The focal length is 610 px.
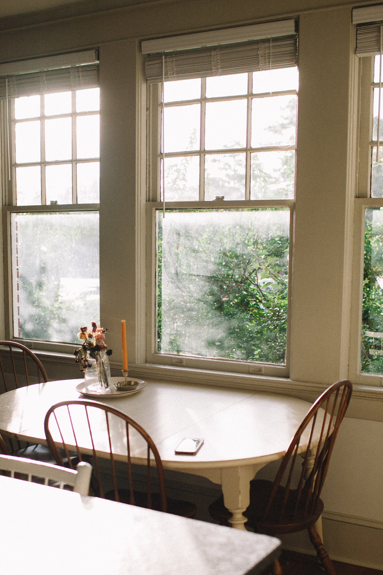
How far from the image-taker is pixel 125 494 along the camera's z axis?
246 centimetres

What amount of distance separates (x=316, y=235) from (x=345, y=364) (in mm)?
635

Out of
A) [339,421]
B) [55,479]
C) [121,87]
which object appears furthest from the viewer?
[121,87]

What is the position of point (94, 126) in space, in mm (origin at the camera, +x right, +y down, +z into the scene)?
(-565, -930, 3626)

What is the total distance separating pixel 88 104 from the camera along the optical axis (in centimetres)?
365

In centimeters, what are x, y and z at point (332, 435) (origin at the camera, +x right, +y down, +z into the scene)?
(55, 58, 239)

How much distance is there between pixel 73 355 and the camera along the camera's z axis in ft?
12.0

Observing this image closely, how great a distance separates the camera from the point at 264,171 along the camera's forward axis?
3155 millimetres

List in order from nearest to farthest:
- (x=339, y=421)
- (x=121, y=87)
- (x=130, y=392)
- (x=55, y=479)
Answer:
(x=55, y=479), (x=339, y=421), (x=130, y=392), (x=121, y=87)

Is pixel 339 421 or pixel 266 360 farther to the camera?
pixel 266 360

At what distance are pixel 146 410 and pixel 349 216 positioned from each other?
4.29 feet

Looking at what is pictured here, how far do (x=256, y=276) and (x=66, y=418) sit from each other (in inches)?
48.3

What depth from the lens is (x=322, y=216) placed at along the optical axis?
2945mm

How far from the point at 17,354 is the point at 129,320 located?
907mm

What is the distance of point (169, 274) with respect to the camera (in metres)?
3.42

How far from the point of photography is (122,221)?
3460 millimetres

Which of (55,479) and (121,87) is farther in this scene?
(121,87)

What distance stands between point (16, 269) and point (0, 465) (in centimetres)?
262

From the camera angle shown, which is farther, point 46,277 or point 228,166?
point 46,277

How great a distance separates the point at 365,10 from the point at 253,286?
53.1 inches

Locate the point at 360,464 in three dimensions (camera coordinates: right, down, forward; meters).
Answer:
(0.80, 0.83, 2.85)

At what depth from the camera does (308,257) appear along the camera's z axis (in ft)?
9.77

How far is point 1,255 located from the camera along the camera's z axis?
4016mm
